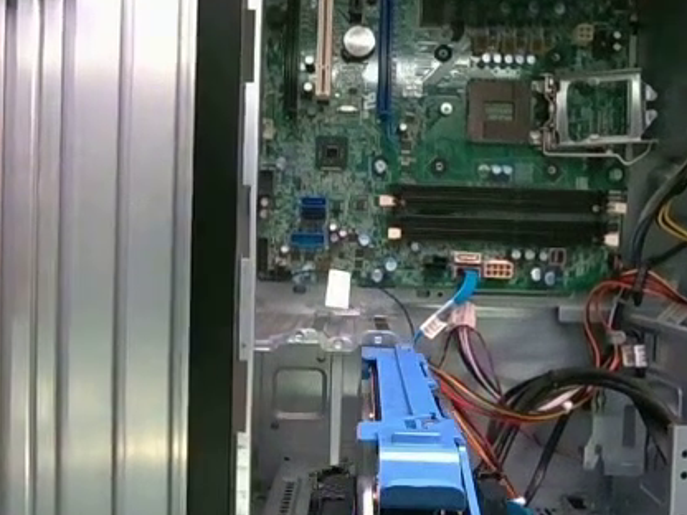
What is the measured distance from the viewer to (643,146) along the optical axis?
41.0cm

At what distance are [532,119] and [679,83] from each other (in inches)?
3.54

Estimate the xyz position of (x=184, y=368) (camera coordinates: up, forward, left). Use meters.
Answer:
(-0.077, 0.452, 0.109)

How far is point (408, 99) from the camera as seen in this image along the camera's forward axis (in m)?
0.428

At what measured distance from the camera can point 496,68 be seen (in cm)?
42.6

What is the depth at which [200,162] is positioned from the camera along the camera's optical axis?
0.910 ft

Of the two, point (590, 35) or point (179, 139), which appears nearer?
point (590, 35)

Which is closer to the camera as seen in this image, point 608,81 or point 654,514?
point 654,514

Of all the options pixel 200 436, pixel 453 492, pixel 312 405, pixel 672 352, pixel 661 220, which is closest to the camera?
pixel 453 492

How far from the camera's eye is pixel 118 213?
0.452 metres

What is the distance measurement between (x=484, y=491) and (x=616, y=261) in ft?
1.045

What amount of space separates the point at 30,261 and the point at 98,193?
0.218 feet

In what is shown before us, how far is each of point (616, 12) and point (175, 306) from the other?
355 millimetres

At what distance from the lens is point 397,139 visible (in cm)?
42.8

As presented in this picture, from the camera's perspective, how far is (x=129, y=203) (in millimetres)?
451

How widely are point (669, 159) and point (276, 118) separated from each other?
265 mm

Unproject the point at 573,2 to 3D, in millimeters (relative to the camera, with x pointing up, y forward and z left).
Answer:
(168, 424, -152)

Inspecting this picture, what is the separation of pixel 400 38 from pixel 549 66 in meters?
0.100

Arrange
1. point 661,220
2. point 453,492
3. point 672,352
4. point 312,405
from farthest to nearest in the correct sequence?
point 312,405, point 661,220, point 672,352, point 453,492

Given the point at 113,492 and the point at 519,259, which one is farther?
the point at 113,492

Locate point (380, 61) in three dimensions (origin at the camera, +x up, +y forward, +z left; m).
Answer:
(0.127, 0.424, -0.024)

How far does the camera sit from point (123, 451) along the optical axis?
456 mm

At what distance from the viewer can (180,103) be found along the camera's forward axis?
0.448m
